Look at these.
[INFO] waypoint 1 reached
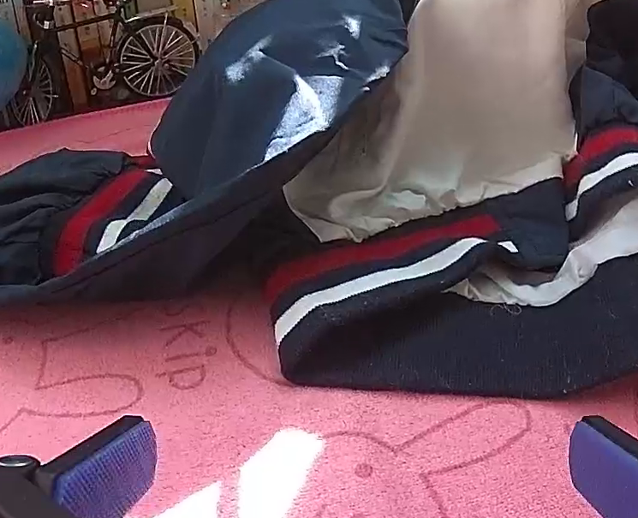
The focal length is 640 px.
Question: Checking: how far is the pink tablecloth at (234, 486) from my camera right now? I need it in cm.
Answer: 19

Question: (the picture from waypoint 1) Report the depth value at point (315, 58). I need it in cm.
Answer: 25

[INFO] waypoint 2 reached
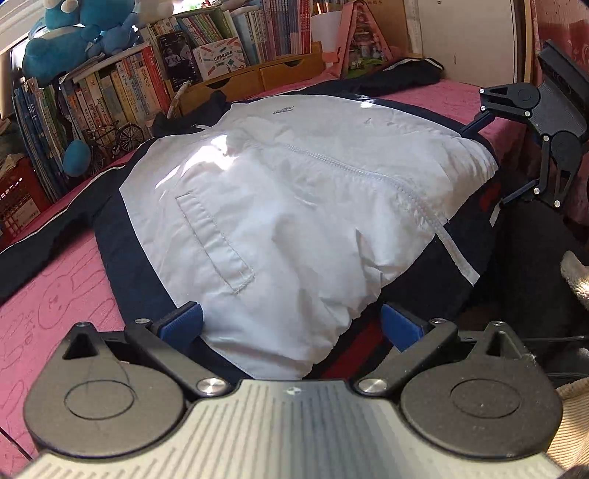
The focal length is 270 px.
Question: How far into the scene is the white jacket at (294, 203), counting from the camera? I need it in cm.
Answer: 20

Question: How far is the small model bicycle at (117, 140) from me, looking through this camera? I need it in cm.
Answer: 51

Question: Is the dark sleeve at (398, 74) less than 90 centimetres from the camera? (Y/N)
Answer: Y.

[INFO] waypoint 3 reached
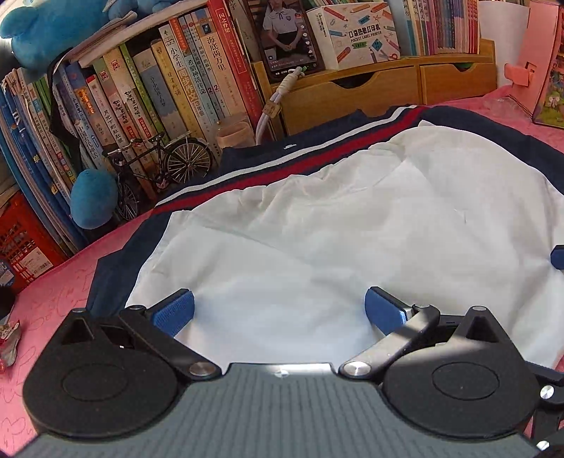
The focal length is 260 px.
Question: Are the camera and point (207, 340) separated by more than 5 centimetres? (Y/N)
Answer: Y.

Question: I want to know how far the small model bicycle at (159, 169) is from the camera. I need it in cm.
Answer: 32

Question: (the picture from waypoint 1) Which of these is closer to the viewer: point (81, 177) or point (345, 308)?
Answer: point (345, 308)

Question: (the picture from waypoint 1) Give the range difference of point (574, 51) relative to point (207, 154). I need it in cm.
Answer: 5

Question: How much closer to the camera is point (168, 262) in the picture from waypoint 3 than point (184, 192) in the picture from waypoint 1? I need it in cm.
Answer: 14

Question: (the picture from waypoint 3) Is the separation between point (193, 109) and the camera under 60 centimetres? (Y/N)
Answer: Y.

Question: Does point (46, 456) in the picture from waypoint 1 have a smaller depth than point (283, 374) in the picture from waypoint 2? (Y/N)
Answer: N.

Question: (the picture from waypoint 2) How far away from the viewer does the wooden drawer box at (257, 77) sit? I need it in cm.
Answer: 65

